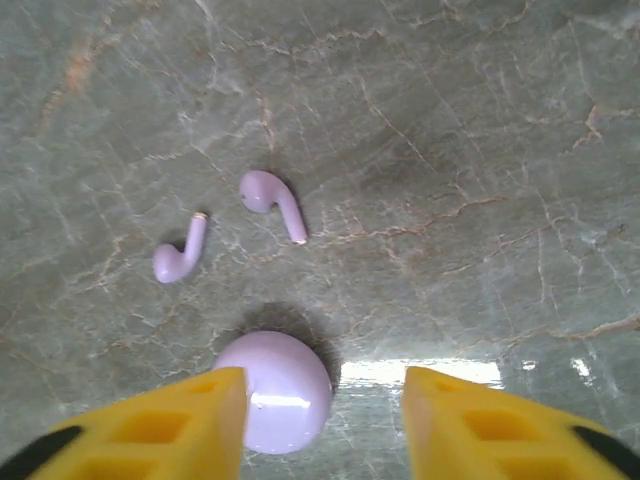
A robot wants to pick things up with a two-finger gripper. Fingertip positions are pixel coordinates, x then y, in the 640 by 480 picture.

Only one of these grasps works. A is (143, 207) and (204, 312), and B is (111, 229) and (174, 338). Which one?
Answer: A

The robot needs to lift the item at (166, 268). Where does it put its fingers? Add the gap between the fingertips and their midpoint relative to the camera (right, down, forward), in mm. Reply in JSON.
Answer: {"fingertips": [[145, 200], [219, 309]], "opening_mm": 55, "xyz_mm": [-59, 8, 162]}

